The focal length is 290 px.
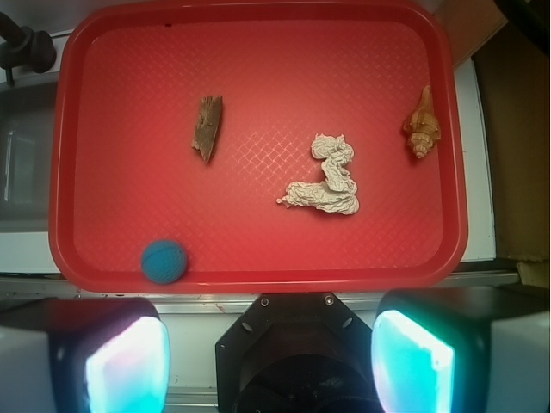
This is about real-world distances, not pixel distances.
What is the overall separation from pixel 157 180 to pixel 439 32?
0.33 m

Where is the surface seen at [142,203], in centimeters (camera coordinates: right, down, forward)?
(-12.2, -0.7, 28.7)

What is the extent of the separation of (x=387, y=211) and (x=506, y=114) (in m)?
0.15

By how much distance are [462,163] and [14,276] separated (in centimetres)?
48.7

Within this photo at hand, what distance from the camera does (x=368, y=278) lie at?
264 mm

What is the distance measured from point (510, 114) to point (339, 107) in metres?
0.17

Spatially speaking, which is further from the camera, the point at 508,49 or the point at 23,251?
the point at 23,251

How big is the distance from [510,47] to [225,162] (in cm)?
30.1

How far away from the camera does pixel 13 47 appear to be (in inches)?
10.93

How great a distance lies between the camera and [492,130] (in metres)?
0.28

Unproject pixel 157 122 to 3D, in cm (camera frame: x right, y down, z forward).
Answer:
(-11.0, -9.2, 29.4)

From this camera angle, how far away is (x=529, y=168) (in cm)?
23.7

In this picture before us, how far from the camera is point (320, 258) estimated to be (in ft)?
0.91

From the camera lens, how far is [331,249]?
0.908 ft

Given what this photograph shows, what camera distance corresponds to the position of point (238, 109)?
0.957 feet

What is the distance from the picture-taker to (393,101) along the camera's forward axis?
0.29 m

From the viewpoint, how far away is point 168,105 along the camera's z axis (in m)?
0.29

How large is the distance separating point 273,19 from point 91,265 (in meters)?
0.32

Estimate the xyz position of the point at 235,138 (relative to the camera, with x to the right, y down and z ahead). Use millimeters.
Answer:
(-27, -73, 289)
